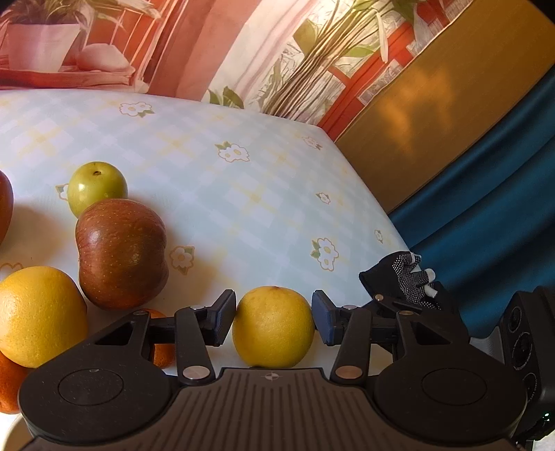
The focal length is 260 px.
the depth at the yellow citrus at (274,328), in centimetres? around 14.3 cm
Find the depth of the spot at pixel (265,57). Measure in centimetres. around 39.6 cm
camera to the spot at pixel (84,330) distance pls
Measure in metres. around 0.104 m
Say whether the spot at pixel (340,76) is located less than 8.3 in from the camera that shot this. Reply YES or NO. NO
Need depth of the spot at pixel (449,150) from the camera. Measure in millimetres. around 597 mm
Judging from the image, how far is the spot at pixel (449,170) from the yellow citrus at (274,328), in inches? around 29.8 in
